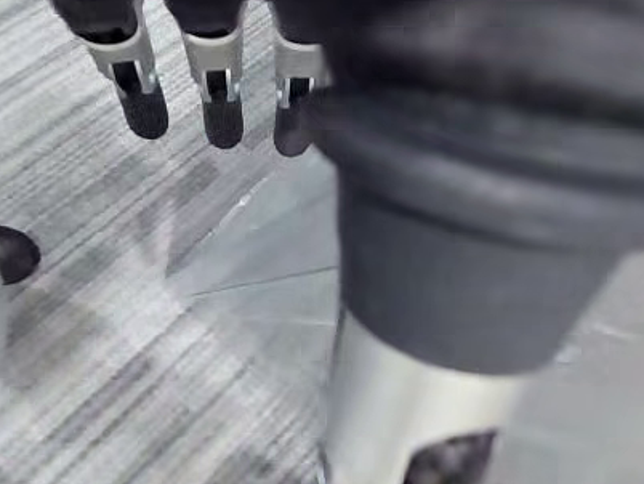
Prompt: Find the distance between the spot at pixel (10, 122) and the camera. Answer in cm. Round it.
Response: Around 51 centimetres

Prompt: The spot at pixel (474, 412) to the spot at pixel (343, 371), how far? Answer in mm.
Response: Around 19 millimetres

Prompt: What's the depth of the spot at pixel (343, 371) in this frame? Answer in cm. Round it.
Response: Around 8 centimetres

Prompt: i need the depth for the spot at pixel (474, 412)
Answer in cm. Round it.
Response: Around 7 centimetres

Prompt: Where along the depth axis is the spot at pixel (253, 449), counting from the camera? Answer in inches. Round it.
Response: Around 23 inches

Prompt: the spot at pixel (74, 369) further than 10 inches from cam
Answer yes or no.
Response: Yes

